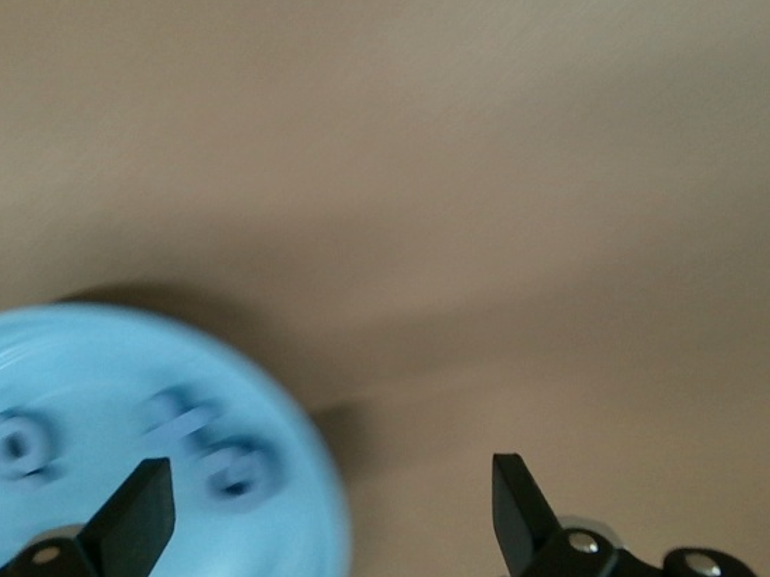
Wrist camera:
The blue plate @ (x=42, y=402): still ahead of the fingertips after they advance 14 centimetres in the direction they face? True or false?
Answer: false
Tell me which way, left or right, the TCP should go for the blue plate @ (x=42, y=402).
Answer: left
